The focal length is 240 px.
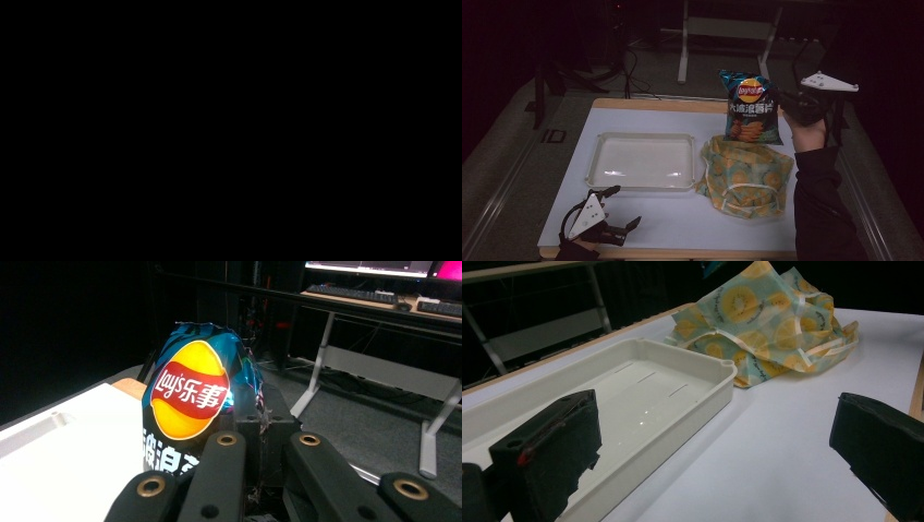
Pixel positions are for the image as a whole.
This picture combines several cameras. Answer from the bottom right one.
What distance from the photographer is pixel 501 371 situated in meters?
1.442

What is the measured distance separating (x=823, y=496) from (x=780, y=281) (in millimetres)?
248

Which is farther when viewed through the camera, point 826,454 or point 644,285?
point 644,285

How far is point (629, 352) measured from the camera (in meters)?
0.383

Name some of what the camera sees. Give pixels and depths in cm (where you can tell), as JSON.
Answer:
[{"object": "cloth bag", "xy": [767, 321], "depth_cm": 30.5}, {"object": "tray", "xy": [702, 396]}]

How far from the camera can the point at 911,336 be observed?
393mm

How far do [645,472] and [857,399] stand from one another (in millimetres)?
168

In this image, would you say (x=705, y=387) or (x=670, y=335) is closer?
(x=705, y=387)

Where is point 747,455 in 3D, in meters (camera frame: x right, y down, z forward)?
(0.051, 0.059, 0.219)

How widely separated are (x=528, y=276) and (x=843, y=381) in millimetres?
1943

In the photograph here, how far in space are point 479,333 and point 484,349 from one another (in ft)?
0.327

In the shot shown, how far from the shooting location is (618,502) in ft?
0.612

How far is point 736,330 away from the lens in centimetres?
32.0

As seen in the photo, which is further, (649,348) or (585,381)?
(649,348)

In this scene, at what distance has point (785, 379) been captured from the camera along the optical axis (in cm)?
31.9

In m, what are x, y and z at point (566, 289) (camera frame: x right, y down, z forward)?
(-0.929, -0.747, 1.716)

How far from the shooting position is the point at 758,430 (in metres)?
0.243

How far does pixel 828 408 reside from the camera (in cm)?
26.2
